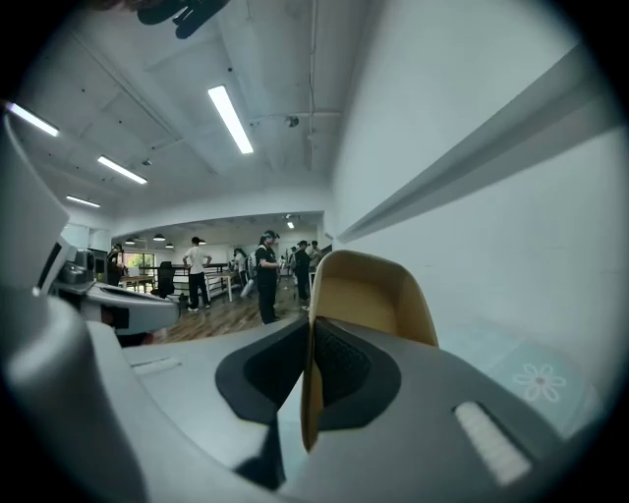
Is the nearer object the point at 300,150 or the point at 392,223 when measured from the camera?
the point at 392,223

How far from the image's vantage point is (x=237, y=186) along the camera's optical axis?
10.656 ft

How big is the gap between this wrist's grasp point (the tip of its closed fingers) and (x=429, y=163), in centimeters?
86.5

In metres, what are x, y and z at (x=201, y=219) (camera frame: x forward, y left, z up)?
(3.198, 2.848, 0.716)

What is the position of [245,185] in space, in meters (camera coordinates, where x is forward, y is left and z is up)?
(3.257, 1.684, 1.522)

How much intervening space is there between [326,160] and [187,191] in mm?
3756

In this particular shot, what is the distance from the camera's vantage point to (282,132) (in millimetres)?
2153

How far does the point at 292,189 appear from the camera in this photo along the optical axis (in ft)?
10.778

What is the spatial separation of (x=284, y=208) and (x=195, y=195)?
8.282ft

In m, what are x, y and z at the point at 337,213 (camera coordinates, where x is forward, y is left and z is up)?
(2.695, -0.424, 0.635)

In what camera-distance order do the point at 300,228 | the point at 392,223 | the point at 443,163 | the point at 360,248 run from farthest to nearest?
the point at 300,228 > the point at 360,248 > the point at 392,223 > the point at 443,163

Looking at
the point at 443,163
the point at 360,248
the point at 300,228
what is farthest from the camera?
the point at 300,228

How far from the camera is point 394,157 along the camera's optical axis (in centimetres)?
84.0

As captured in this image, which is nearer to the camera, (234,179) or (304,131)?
(304,131)

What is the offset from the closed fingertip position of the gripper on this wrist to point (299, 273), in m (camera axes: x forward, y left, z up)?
(3.633, 0.387, -0.605)

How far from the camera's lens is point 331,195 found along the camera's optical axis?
3.275m

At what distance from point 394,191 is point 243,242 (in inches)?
215.97

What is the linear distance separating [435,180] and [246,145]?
2484mm

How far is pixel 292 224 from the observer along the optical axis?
227.96 inches

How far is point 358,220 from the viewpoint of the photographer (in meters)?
1.680

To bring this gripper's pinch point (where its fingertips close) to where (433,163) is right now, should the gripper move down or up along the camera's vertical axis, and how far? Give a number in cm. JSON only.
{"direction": "up", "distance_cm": 45.8}

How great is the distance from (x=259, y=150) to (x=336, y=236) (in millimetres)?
2326

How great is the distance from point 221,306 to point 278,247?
10.234 feet

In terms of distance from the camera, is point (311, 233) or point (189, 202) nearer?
point (189, 202)

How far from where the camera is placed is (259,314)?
274.1 cm

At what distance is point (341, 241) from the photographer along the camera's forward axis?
312.9 cm

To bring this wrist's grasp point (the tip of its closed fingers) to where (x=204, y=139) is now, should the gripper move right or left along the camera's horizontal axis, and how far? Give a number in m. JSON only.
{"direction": "left", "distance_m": 2.062}
